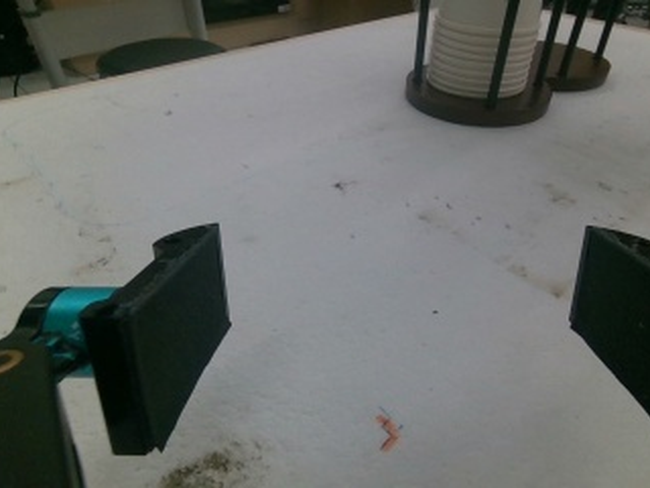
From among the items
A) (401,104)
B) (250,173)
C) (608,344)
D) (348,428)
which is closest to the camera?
(608,344)

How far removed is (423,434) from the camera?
0.13 m

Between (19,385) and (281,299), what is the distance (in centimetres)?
11.6

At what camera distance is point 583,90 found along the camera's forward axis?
0.34 metres

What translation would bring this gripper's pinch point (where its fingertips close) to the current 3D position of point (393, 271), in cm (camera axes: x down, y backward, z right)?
(0.4, -7.2, 1.0)

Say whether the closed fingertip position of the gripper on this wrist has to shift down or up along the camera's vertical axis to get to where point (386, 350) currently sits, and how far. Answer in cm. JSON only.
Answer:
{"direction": "down", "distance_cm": 3.0}

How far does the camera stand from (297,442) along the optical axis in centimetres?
12.9

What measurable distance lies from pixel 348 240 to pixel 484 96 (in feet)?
0.55

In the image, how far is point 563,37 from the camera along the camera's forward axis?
469 millimetres

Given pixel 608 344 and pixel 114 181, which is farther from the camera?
pixel 114 181

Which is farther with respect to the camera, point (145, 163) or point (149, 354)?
point (145, 163)

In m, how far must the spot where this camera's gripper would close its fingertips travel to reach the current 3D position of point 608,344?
0.05

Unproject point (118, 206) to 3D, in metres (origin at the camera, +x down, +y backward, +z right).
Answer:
(-0.019, -0.228, -0.102)

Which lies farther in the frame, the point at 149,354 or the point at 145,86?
the point at 145,86

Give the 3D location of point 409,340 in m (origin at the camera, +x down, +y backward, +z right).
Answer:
(0.034, -0.155, 0.030)

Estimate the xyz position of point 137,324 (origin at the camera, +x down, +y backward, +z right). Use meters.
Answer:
(0.012, -0.067, -0.028)

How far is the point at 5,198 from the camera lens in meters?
0.24

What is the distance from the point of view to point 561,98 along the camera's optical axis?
33.0 centimetres

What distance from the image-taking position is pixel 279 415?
0.14m

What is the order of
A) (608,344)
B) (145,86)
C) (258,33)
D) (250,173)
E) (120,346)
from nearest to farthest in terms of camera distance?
(120,346) < (608,344) < (250,173) < (145,86) < (258,33)

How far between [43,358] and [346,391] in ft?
0.31

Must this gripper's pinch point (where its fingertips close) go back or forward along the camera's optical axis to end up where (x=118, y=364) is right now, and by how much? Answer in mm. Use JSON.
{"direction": "back", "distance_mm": 46}

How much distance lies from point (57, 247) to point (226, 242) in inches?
2.92

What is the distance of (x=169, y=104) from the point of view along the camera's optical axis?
13.04 inches

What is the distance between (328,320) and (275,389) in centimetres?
3.3

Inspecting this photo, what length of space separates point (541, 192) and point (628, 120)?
5.40 inches

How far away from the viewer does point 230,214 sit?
0.22m
